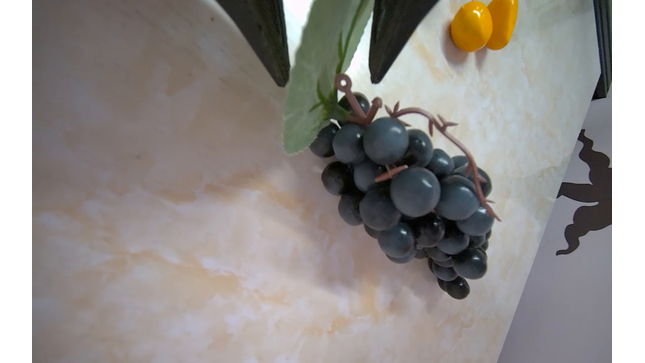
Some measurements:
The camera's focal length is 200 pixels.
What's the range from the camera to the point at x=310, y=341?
13.7 cm.

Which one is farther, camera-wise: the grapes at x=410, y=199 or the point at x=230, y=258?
The point at x=230, y=258.

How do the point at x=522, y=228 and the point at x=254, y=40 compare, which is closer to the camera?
The point at x=254, y=40.

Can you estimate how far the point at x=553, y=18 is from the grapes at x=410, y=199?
36.7 cm.

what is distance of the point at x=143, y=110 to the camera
8.3 cm.

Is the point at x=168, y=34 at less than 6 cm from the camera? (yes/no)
No.

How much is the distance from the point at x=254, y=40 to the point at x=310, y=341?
15.8 cm.

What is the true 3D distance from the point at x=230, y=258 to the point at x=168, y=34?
9.7 cm.

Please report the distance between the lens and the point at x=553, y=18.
25.4 cm.

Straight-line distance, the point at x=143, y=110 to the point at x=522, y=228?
41.0 cm.

